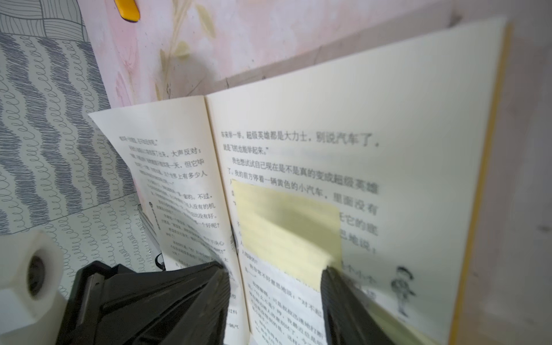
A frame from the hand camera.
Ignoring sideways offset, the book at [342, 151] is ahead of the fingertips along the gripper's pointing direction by 0.7 centimeters.
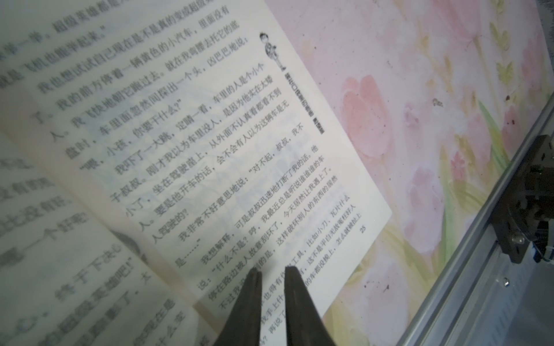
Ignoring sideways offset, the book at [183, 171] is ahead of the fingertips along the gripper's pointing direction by 2.1 centimeters.
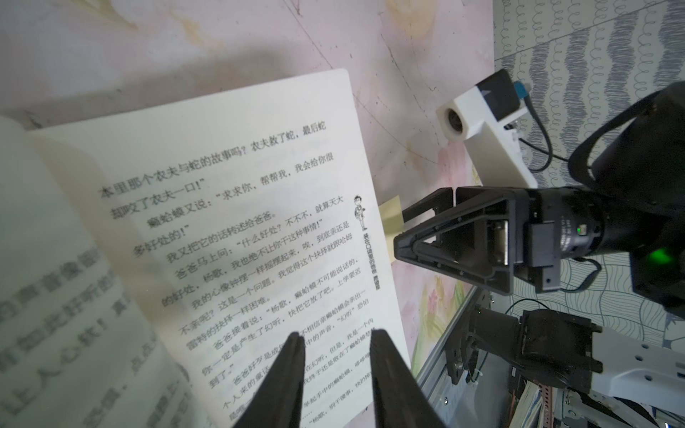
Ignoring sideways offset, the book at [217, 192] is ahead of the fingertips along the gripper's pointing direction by 3.8 centimeters.
